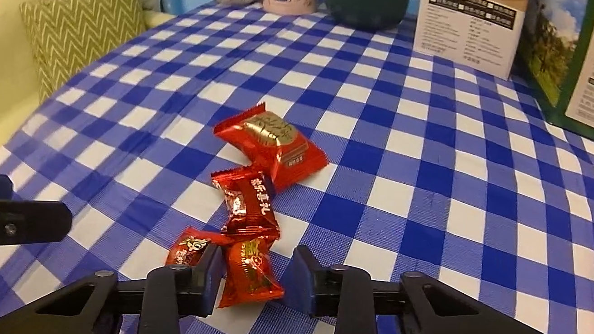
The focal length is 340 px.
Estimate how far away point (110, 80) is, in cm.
34.3
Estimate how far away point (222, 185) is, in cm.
20.6
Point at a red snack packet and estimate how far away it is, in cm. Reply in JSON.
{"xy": [275, 147], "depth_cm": 21.1}
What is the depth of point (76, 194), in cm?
22.4
